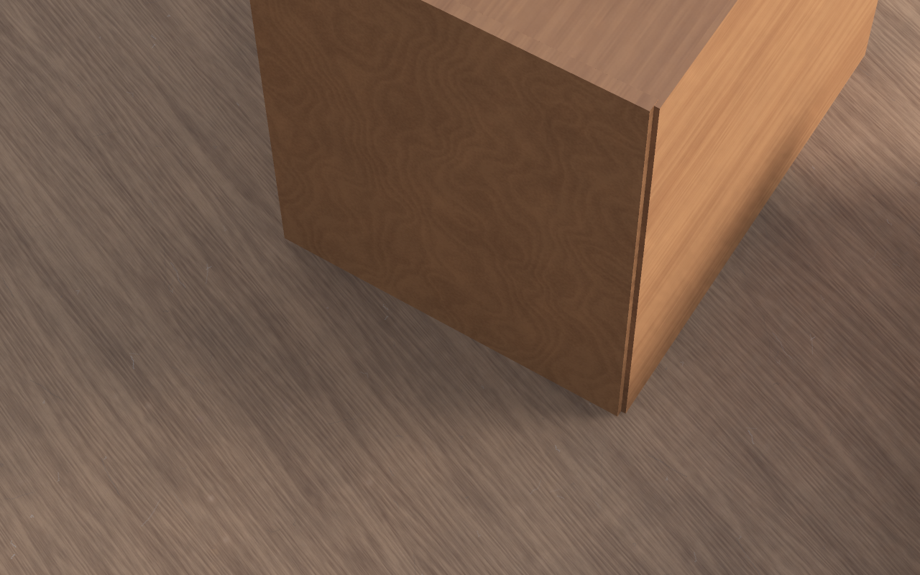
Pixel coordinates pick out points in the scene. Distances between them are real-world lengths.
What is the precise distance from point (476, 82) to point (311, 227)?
288mm

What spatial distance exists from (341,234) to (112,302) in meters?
0.167

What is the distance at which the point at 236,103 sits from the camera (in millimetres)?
1573

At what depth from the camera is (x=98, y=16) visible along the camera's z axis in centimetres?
161.7

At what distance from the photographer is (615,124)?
1174 mm

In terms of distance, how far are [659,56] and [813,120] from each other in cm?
39.4

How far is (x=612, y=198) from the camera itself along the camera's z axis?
4.045 feet

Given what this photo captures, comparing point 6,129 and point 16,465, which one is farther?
point 6,129

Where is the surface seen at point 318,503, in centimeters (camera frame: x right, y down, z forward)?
(-9.2, 14.0, 140.3)

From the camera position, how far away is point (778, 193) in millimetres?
1526

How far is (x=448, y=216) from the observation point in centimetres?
135.6

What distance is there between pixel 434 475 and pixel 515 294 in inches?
5.20

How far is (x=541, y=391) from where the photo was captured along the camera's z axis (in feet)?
4.740

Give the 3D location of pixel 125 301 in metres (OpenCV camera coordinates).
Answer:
(-0.229, 0.010, 1.485)

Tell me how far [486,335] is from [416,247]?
0.275ft

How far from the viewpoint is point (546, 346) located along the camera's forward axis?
1414 mm

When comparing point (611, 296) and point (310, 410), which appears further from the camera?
point (310, 410)

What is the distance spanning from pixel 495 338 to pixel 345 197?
13.9cm

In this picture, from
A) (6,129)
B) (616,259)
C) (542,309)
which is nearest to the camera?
(616,259)

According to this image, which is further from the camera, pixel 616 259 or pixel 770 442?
pixel 770 442

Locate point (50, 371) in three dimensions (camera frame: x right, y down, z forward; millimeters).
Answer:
(-275, 57, 1457)

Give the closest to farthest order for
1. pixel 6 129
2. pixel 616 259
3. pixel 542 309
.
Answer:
pixel 616 259 → pixel 542 309 → pixel 6 129

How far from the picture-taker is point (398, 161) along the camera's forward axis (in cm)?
133.8
